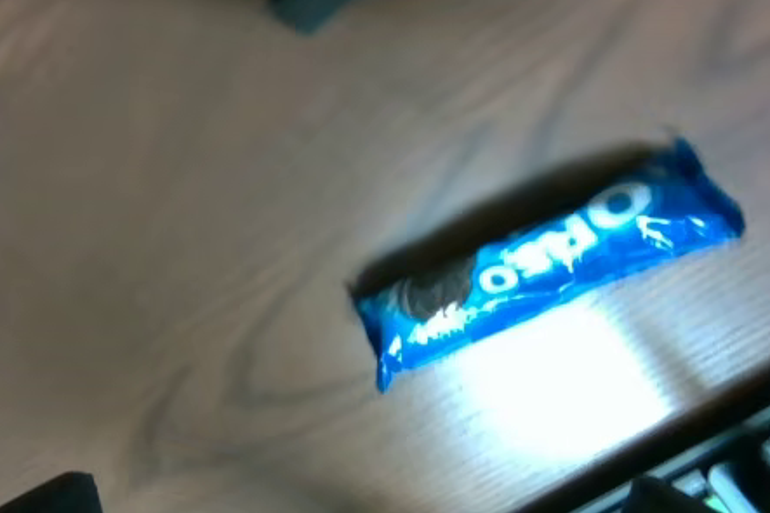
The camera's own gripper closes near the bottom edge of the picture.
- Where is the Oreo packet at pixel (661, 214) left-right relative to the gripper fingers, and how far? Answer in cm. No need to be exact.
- Right: 13 centimeters
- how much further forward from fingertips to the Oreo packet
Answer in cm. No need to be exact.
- Around 17 centimeters
